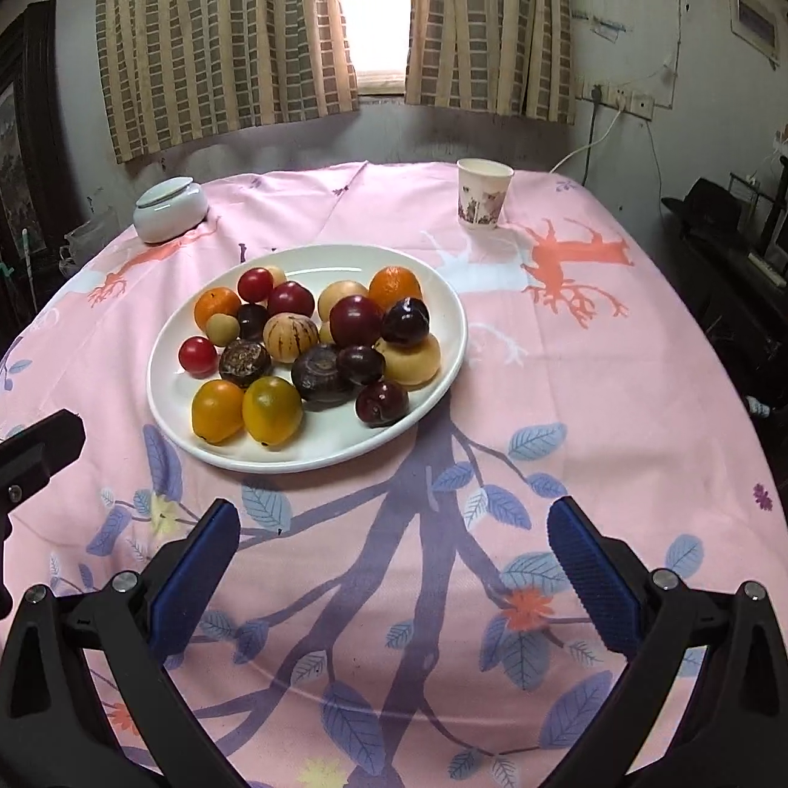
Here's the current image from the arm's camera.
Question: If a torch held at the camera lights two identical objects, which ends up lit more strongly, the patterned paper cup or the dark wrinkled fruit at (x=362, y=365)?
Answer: The dark wrinkled fruit

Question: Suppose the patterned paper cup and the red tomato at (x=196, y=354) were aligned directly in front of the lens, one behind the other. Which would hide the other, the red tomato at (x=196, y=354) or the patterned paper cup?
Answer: The red tomato

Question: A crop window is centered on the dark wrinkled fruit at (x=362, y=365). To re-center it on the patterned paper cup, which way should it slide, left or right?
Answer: Right

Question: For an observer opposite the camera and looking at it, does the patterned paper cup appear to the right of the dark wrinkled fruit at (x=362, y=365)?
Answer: No

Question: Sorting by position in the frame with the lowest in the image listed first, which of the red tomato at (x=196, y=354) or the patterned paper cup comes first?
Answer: The red tomato

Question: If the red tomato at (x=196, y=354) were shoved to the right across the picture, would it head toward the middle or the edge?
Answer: The middle

